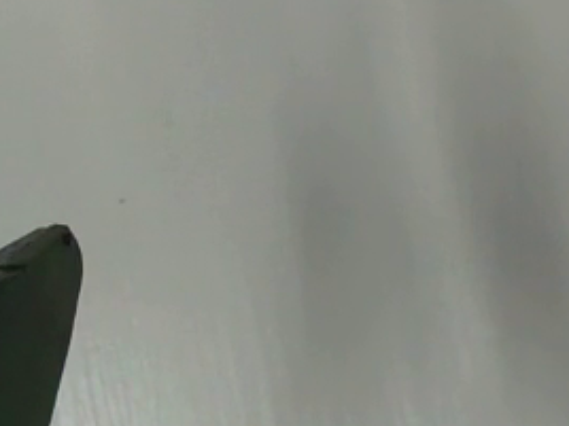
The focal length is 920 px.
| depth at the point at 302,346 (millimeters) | 232 |
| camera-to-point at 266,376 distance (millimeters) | 233 |
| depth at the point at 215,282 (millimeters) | 236 |
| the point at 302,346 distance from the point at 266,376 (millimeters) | 12 |
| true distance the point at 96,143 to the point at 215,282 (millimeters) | 48 |
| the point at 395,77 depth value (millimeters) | 235 |
